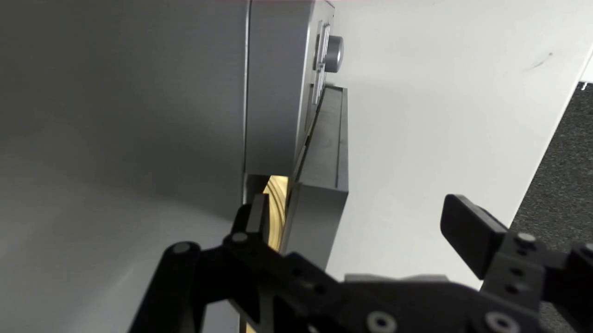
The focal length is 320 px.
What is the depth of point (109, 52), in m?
0.133
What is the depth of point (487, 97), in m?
0.355
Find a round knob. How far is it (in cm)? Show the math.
Location: (334, 56)
Edges: (331, 72), (337, 36)
Size in the image = √((337 − 331)² + (72 − 36)²) = 36 px
Real size ≈ 2.9 cm
Depth = focal length × real size ÷ size in the image = 320 × 2.9 ÷ 36 = 25.8 cm
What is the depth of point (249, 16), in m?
0.120
